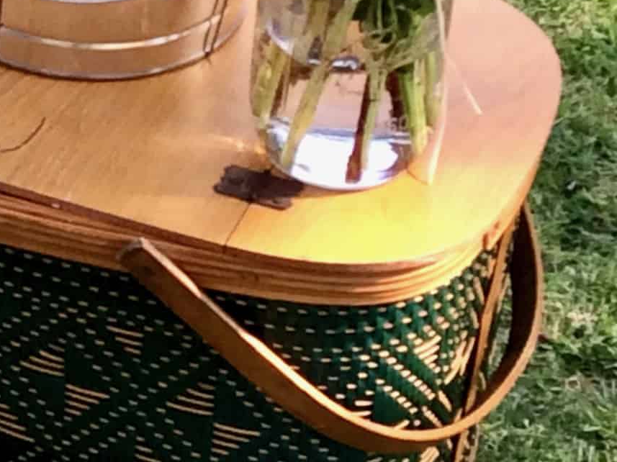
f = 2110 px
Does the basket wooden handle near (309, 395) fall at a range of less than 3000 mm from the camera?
Yes.
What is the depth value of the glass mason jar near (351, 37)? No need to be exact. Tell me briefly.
Looks like 1077 mm.
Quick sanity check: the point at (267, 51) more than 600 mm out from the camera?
Yes.
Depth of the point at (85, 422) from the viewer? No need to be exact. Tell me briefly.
1198 mm.
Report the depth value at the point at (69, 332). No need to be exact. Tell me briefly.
1159 mm.
